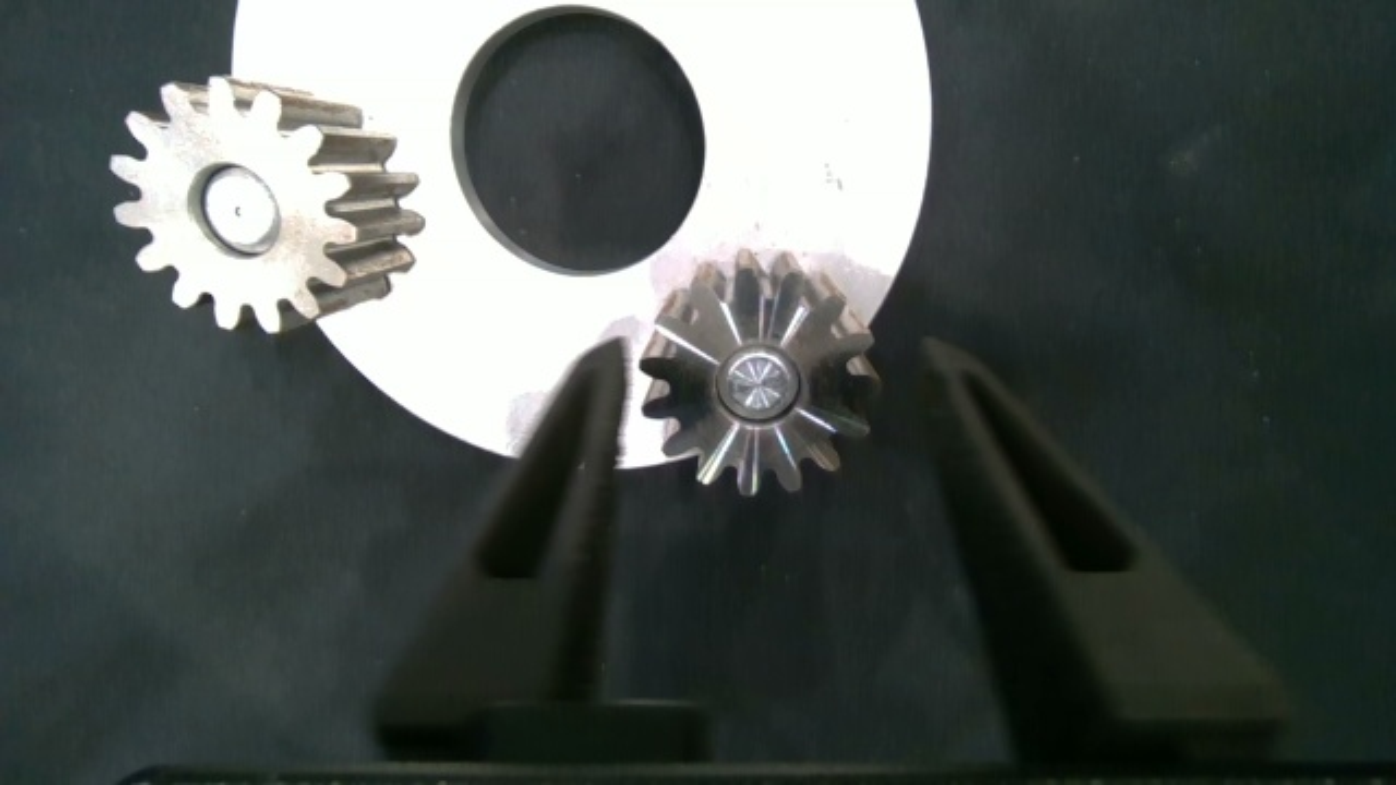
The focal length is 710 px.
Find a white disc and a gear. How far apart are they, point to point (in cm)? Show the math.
White disc: pixel (808, 75), depth ≈ 13.6 cm
Gear: pixel (269, 210), depth ≈ 11.9 cm
Difference across the image ≈ 9.8 cm
Depth difference = 13.6 - 11.9 = 1.7 cm
Straight-line distance = √(difference across the image² + depth difference²) = √(9.8² + 1.7²) = 9.9 cm
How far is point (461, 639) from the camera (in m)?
0.070
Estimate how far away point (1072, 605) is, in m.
0.073
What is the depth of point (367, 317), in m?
0.153
